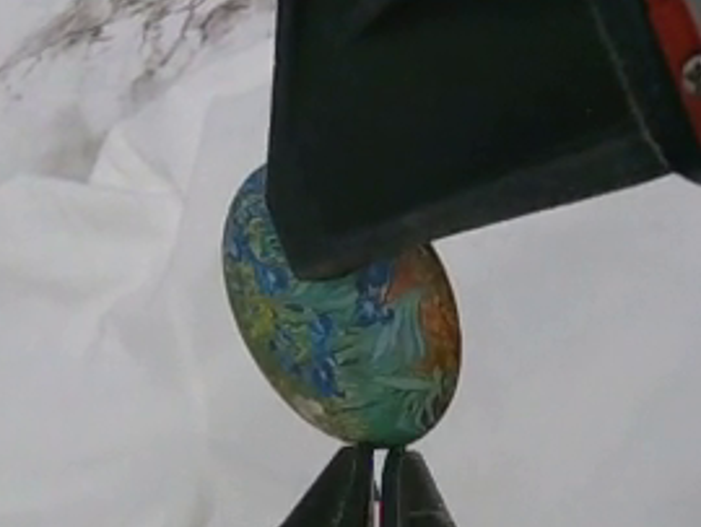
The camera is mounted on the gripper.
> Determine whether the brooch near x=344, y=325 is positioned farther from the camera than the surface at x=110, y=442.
No
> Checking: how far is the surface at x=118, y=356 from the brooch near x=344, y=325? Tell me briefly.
It's about 31.1 cm.
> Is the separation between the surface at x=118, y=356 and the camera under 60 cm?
Yes
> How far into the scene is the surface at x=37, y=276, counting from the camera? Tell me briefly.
47.1 cm.
